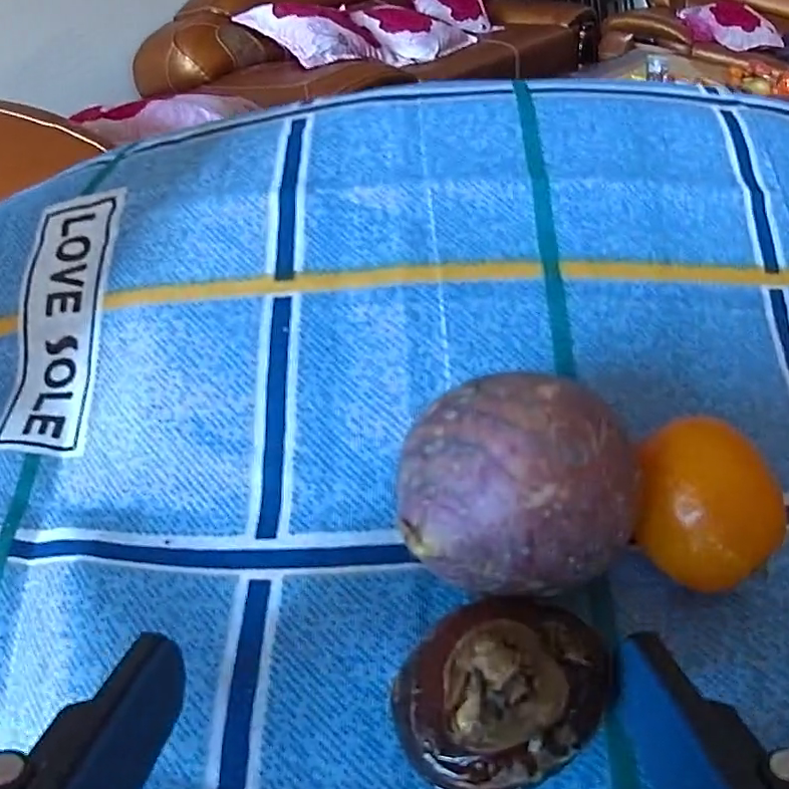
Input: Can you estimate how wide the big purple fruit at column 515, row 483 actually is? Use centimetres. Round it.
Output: 4 centimetres
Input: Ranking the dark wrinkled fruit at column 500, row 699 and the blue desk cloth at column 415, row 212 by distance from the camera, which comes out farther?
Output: the blue desk cloth
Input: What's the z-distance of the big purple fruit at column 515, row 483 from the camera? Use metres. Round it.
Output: 0.10 metres
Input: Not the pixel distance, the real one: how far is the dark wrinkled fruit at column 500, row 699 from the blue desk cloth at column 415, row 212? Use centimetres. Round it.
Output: 14 centimetres
